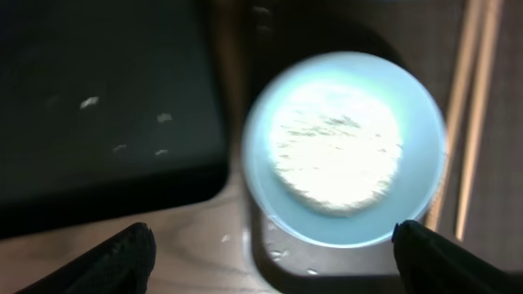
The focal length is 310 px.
How far is it from the fingertips to the light-blue bowl at (359, 69)? Measure in centimeters. Leave out the unit. 13.4
